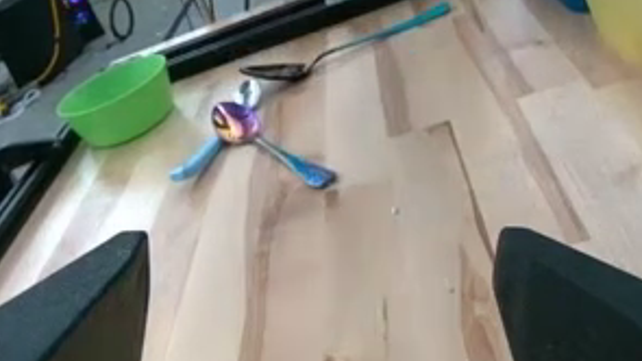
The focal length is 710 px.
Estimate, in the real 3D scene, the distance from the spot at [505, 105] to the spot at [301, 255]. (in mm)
175 mm
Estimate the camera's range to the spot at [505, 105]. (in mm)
479 mm
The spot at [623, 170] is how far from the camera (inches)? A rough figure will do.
15 in
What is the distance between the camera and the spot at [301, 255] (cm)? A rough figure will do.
42 cm
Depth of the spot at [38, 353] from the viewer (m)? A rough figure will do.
0.07 m
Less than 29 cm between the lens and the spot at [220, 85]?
No
